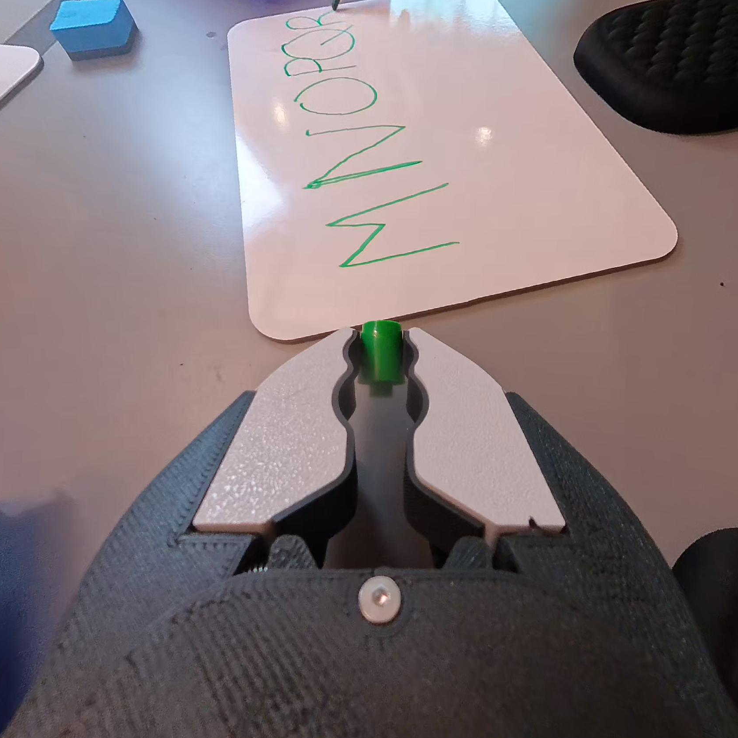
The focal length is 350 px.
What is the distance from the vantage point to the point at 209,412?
0.536 feet

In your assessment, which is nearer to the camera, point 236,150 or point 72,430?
point 72,430

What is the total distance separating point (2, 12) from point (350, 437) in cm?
55.5

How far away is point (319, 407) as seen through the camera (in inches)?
3.56

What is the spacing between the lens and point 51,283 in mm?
200

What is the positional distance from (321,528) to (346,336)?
0.063m

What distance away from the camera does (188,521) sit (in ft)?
0.216

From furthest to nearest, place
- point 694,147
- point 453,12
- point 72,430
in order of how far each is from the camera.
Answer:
point 453,12 > point 694,147 > point 72,430

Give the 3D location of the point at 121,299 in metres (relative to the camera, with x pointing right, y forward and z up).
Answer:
(-0.131, 0.192, 0.037)

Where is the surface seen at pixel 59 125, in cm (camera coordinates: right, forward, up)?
(-22.3, 25.8, 17.6)

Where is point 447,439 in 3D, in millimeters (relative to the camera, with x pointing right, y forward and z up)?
(18, 81, -16)

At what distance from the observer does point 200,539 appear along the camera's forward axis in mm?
64

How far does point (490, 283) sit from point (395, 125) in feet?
0.457

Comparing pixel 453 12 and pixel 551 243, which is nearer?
pixel 551 243

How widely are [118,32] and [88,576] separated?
0.408m

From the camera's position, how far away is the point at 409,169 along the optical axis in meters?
0.214

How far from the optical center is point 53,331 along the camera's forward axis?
18.7 cm

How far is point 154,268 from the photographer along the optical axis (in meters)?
0.199

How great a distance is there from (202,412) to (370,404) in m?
0.076

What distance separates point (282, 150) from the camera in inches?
9.06

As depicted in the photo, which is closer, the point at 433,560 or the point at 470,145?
the point at 433,560

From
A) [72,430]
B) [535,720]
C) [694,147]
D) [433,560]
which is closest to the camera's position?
[535,720]

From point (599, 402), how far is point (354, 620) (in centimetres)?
14.6
